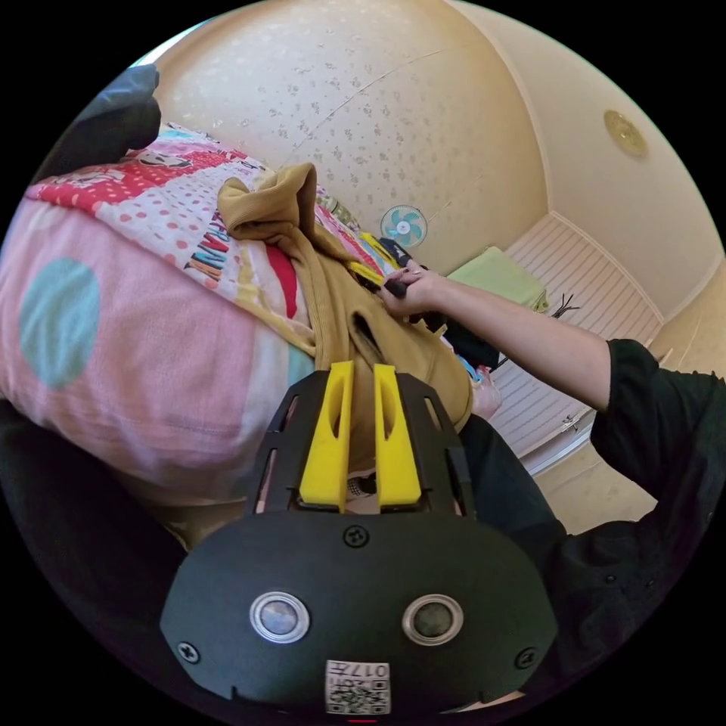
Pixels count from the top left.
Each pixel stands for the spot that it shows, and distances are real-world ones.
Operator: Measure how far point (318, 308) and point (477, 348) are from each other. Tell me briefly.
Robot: I'd say 92.1 cm.
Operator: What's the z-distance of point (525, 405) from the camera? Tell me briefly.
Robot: Estimated at 203.9 cm.
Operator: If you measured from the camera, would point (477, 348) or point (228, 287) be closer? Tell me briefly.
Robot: Point (228, 287), by the look of it.
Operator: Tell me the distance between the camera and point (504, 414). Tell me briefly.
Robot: I'd say 219.1 cm.
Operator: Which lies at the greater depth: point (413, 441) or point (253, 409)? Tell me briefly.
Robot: Point (253, 409) sits farther back.
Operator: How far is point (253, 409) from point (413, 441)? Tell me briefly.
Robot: It comes to 11.4 cm.
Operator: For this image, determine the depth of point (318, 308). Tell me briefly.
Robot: Maybe 20.0 cm.
